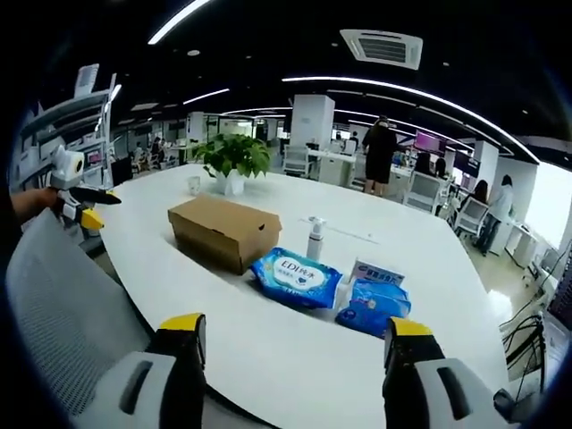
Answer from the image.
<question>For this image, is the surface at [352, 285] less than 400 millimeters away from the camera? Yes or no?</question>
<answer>Yes.</answer>
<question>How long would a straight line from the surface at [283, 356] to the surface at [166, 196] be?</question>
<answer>952 millimeters.</answer>
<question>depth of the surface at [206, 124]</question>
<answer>5002 millimeters.</answer>
